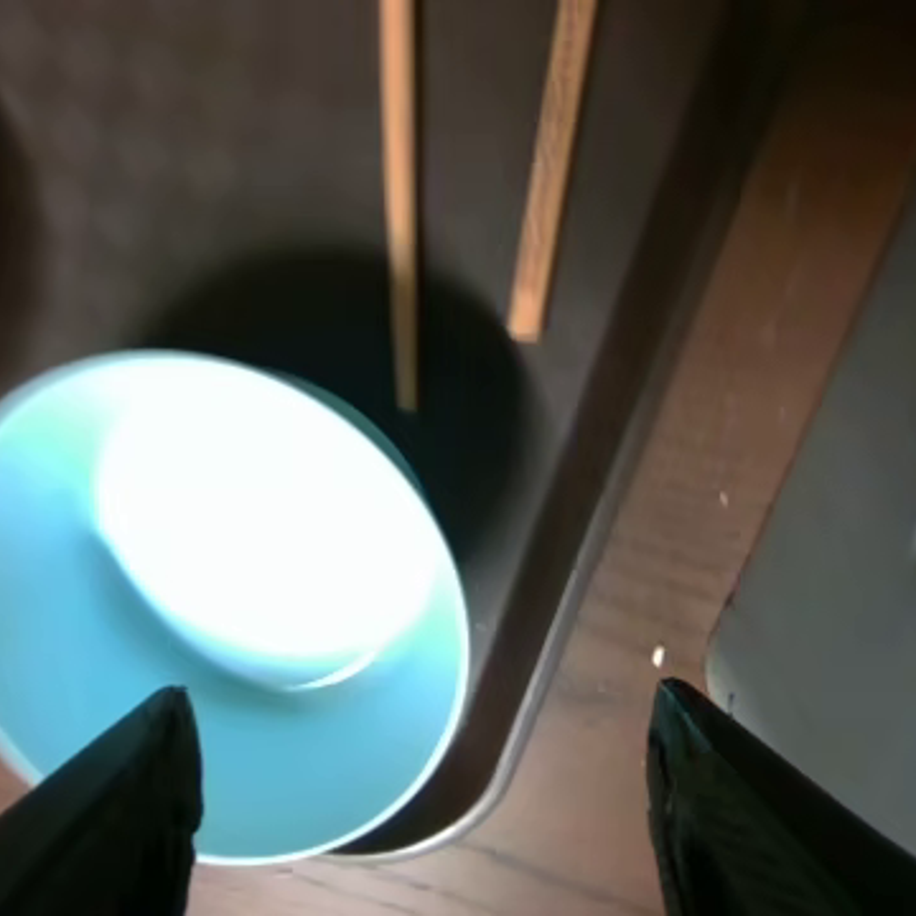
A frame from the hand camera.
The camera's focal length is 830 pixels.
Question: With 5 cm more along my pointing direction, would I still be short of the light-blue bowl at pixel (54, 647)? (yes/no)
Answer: Yes.

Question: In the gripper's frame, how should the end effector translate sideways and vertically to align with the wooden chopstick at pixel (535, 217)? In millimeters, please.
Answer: Right 28 mm, up 43 mm.

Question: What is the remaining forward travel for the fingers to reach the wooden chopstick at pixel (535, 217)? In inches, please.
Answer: 4.6 in.

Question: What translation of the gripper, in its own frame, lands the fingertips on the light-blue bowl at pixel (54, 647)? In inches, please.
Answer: Left 3.5 in, down 2.3 in, forward 3.8 in.

